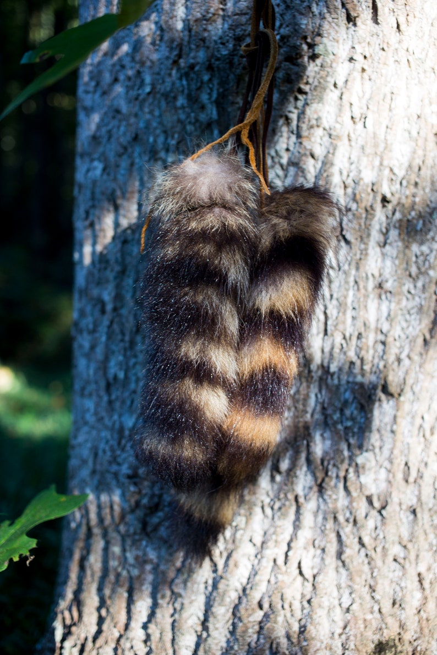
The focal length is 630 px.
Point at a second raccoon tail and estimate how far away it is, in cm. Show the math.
Location: (275, 323)
Edge pixels: (236, 485), (309, 189)
Span in pixels = √((309 - 236)² + (485 - 189)²) = 305 px
Actual span ≈ 22.1 cm
Depth = focal length · actual span / span in pixels = 630 · 22.1 / 305 = 45.6 cm
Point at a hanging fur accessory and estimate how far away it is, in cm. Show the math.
Location: (194, 312)
Edge pixels: (175, 488), (209, 155)
Span in pixels = √((209 - 175)² + (488 - 155)²) = 335 px
Actual span ≈ 23.9 cm
Depth = focal length · actual span / span in pixels = 630 · 23.9 / 335 = 44.9 cm
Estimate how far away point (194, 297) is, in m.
0.44
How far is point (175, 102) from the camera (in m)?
0.57
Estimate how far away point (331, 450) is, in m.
0.55
